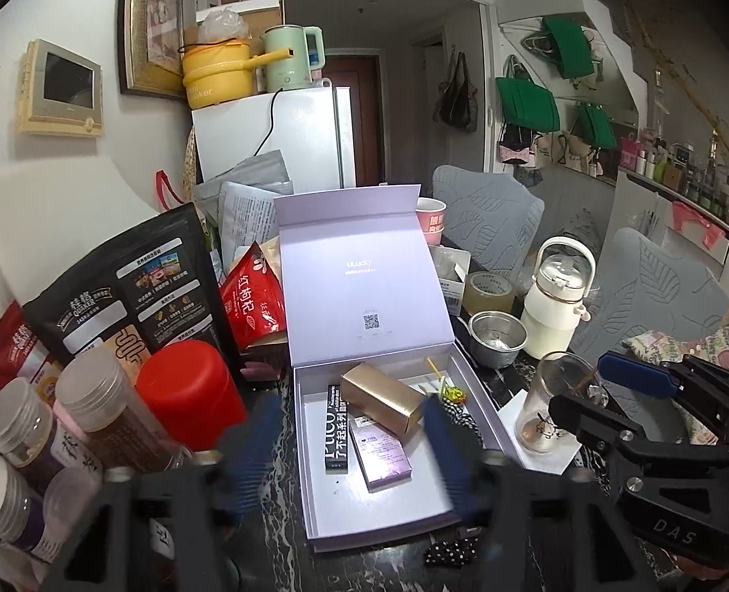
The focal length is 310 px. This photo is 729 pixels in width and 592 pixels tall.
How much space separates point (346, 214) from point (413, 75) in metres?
3.03

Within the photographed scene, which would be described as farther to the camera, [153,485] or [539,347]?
[539,347]

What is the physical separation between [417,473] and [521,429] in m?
0.14

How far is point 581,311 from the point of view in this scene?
0.37 metres

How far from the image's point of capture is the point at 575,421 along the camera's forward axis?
0.12 meters

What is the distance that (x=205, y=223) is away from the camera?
0.54 m

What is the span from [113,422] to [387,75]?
12.920 feet

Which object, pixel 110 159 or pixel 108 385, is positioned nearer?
pixel 108 385

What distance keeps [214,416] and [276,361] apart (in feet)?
0.55

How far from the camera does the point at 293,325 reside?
0.39 m

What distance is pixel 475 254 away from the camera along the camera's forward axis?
0.78m

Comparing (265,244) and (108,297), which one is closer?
(108,297)

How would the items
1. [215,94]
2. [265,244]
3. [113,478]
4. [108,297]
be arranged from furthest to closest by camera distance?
[215,94] → [265,244] → [108,297] → [113,478]

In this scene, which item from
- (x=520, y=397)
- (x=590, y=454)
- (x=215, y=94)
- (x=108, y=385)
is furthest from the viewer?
(x=215, y=94)

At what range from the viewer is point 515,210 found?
2.134 ft

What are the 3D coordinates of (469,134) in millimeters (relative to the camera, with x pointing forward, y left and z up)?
(1890, -748, 1147)

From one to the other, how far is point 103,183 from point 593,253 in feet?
7.38

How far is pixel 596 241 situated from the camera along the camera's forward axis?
1.58 m

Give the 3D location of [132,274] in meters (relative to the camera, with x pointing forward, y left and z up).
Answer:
(0.260, 0.244, 0.027)

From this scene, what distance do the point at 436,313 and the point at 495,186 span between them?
20.72 inches

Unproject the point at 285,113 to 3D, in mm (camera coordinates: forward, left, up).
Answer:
(809, 230, 565)

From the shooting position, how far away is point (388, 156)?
355.7cm

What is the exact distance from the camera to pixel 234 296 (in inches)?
16.83
